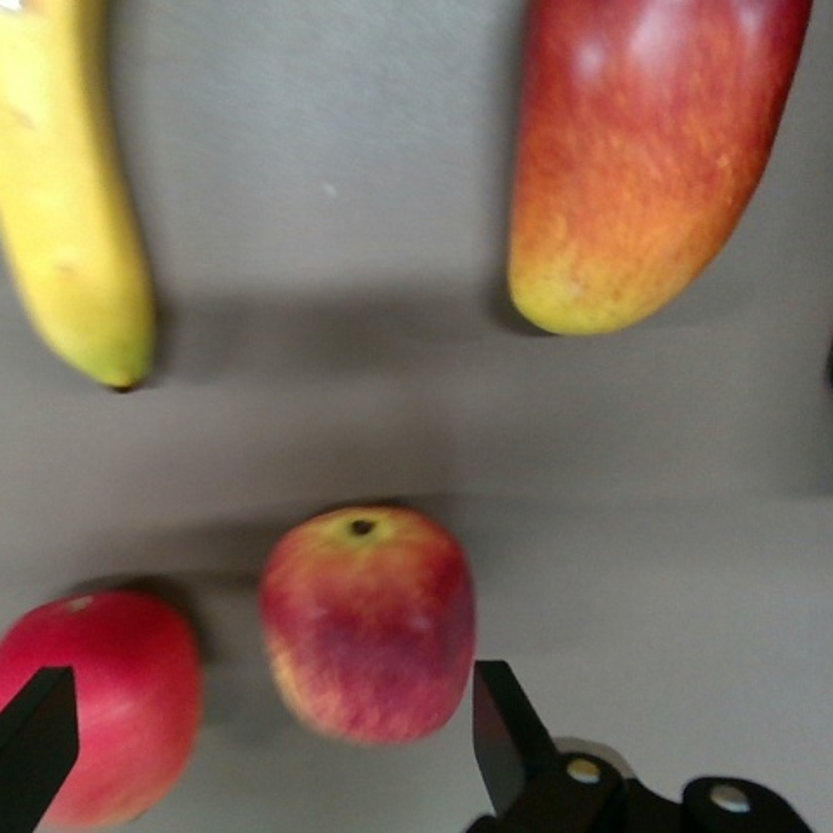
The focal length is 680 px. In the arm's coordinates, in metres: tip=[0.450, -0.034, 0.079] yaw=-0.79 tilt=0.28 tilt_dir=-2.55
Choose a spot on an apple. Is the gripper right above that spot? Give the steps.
Apple: pixel (370, 622)
Where the gripper would land: (294, 576)
Offset right in the image ≈ 0.023 m
Offset up in the image ≈ -0.007 m
Image right, in the arm's axes = (cos(yaw), sin(yaw)) = (cos(-0.79), sin(-0.79)) = (0.704, -0.710)
Image up, in the arm's axes = (-sin(yaw), cos(yaw)) = (0.710, 0.704)
Move = offset right × image right + offset up × image up = 0.023 × (0.704, -0.710) + (-0.007) × (0.710, 0.704) = (0.011, -0.021) m
Target = tip + move = (0.450, -0.034) + (0.011, -0.021) = (0.461, -0.055) m
Distance to move = √(0.011² + (-0.021)²) = 0.024 m
Lined up (within 0.02 m)? 0.024 ≥ 0.02, so no
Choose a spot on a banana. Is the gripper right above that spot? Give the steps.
Banana: pixel (45, 174)
Where the gripper would land: (294, 576)
Offset right in the image ≈ -0.064 m
Offset up in the image ≈ 0.117 m
Image right, in the arm's axes = (cos(yaw), sin(yaw)) = (cos(-0.79), sin(-0.79)) = (0.704, -0.710)
Image up, in the arm's axes = (-sin(yaw), cos(yaw)) = (0.710, 0.704)
Move = offset right × image right + offset up × image up = -0.064 × (0.704, -0.710) + 0.117 × (0.710, 0.704) = (0.038, 0.128) m
Target = tip + move = (0.450, -0.034) + (0.038, 0.128) = (0.488, 0.094) m
Distance to move = √(0.038² + 0.128²) = 0.134 m
Lined up (within 0.02 m)? 0.134 ≥ 0.02, so no
